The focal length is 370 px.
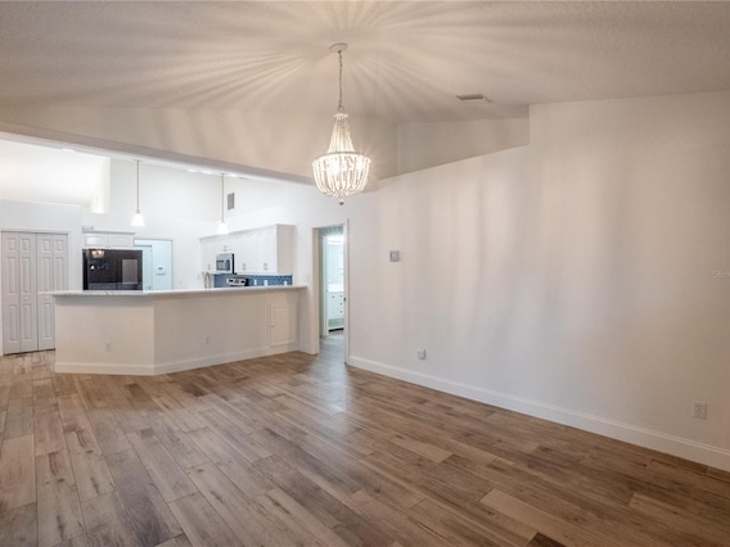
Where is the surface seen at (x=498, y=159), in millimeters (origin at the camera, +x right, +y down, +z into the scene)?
(1342, -1156, 3872)

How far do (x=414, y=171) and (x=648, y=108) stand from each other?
8.13 ft

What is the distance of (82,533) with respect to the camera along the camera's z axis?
1.95 meters

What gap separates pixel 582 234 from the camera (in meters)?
3.37

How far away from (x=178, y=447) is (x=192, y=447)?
0.11 meters

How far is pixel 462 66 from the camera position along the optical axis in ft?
9.53

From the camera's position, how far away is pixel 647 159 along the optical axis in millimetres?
3065

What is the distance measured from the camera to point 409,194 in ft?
15.3

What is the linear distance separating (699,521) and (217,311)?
17.1 feet

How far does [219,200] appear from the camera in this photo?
9.84 meters

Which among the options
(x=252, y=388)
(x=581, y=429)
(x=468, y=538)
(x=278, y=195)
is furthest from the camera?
(x=278, y=195)

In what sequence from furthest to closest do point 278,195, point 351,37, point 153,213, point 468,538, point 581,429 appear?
1. point 153,213
2. point 278,195
3. point 581,429
4. point 351,37
5. point 468,538

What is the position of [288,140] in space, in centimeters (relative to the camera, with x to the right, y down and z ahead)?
(-88, -152, 422)

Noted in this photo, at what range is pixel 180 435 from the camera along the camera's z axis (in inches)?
122

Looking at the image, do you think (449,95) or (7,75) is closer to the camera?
(7,75)

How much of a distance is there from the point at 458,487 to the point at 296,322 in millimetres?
4309

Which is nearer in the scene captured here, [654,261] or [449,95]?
[654,261]

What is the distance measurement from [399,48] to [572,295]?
2.53 meters

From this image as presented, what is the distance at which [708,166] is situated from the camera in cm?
283

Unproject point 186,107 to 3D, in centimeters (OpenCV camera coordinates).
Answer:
(-170, -159, 349)

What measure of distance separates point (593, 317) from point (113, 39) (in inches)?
157

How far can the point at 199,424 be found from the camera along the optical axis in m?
3.34

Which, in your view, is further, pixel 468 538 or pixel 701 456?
pixel 701 456
